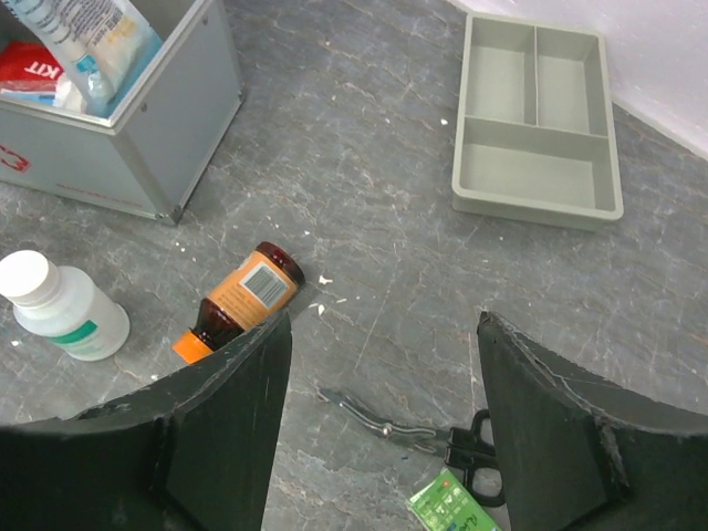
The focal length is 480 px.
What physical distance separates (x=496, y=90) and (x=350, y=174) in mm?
185

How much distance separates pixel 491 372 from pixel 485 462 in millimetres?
226

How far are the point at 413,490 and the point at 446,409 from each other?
0.193 feet

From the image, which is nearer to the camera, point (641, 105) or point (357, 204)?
point (357, 204)

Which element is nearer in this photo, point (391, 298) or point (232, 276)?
point (232, 276)

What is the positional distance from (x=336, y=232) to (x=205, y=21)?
188 millimetres

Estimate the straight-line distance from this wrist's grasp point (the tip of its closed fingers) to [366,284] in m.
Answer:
0.235

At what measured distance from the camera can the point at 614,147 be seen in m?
0.406

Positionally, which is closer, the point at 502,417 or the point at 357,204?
the point at 502,417

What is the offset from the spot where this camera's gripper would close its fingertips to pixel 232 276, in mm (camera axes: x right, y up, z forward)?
(-94, 10, 193)

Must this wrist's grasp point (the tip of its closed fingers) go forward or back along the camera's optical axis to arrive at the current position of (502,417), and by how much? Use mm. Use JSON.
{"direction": "back", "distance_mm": 34}

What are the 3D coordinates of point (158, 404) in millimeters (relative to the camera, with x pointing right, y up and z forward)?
(-32, -23, 80)

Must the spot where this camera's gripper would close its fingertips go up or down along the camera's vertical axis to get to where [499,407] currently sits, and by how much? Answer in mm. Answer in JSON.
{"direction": "down", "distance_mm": 19}

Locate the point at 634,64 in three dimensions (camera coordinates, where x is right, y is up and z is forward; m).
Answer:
(0.289, 0.207, 0.469)

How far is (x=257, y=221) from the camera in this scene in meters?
0.411

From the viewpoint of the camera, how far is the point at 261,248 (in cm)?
35.5

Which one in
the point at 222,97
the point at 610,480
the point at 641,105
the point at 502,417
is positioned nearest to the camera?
the point at 610,480

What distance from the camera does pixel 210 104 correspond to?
16.23 inches

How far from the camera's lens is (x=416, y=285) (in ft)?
1.260

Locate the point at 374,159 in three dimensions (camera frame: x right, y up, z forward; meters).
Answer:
(0.020, 0.097, 0.441)

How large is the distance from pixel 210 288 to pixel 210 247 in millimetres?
37

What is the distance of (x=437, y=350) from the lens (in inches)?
14.19

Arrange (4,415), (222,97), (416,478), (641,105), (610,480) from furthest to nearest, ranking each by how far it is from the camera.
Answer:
(641,105) → (222,97) → (4,415) → (416,478) → (610,480)

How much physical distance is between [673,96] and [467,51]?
0.711 ft

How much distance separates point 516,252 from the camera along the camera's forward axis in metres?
0.398

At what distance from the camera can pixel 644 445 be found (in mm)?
51

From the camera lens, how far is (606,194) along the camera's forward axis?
1.313 ft
